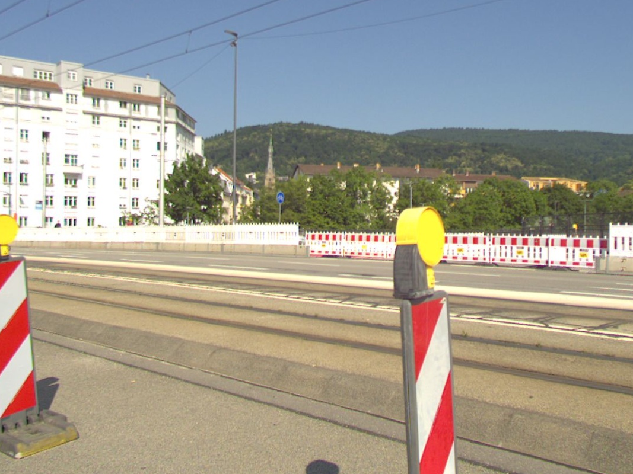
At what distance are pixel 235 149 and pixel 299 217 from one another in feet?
149

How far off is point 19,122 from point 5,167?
19.9 ft

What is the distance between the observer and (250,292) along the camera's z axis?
10467mm

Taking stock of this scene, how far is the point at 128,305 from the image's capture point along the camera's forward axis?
8913mm

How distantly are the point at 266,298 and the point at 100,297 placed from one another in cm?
277

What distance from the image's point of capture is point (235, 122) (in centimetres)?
3415

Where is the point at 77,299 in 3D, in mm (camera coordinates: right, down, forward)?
(-3897, 982, 9744)

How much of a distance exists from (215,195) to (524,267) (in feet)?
184

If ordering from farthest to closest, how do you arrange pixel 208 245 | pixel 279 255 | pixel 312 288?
pixel 208 245
pixel 279 255
pixel 312 288

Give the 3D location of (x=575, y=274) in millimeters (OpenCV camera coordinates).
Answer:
(7730, 1078, 17632)

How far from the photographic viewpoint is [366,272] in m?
18.2

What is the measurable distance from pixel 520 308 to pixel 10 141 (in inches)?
3227

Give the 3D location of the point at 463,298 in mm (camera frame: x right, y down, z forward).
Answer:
(2355, 963, 9551)

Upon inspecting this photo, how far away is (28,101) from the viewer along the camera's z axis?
78.2m

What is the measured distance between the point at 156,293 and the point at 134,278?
10.9ft

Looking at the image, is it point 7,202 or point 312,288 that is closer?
point 312,288

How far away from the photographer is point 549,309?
836cm

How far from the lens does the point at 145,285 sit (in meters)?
11.8

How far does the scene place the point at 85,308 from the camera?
8.66 m

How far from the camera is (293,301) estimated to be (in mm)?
9131

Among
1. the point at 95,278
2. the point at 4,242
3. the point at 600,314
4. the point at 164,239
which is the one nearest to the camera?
the point at 600,314

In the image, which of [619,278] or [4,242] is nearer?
[619,278]

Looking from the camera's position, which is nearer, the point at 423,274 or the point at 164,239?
the point at 423,274
